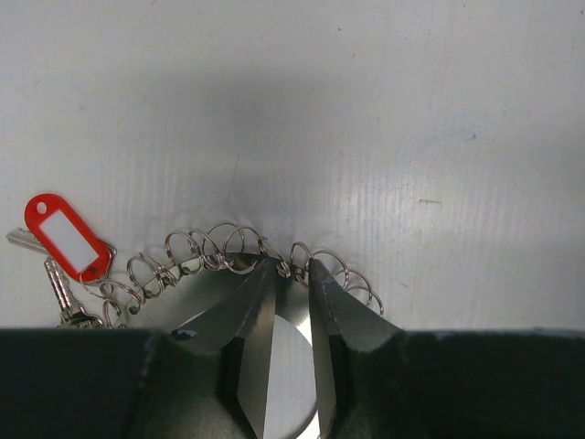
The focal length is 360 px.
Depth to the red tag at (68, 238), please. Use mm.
It's about 170 millimeters away.
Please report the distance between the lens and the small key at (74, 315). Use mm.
Looks like 175 millimeters.
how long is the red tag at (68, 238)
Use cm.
I'd say 4.8 centimeters.
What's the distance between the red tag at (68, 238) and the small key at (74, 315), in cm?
I get 3.9 centimeters.
